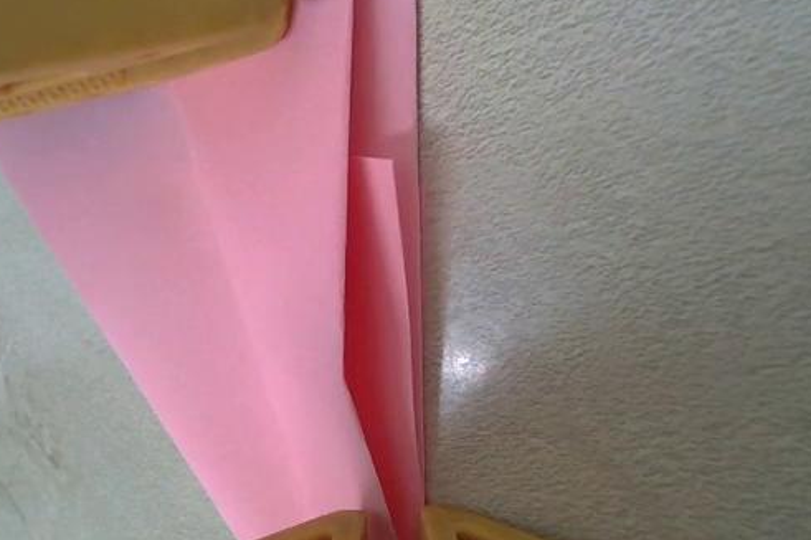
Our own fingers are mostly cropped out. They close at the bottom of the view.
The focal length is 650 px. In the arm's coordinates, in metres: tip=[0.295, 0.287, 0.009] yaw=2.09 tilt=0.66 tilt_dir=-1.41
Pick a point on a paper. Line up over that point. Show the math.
Paper: at (268, 289)
Where the gripper would land: (398, 536)
Gap right in the image: about -0.025 m
Gap up in the image: about 0.034 m
Image right, in the arm's axes = (cos(yaw), sin(yaw)) = (cos(2.09), sin(2.09)) = (-0.496, 0.868)
Image up, in the arm's axes = (-sin(yaw), cos(yaw)) = (-0.868, -0.496)
Move = gap right * image right + gap up * image up = -0.025 * (-0.496, 0.868) + 0.034 * (-0.868, -0.496) = (-0.017, -0.039) m
Target = tip + move = (0.295, 0.287) + (-0.017, -0.039) = (0.278, 0.248) m
Distance to move = sqrt((-0.017)^2 + (-0.039)^2) = 0.043 m
Lined up already (within 0.02 m)? 0.043 >= 0.02, so no
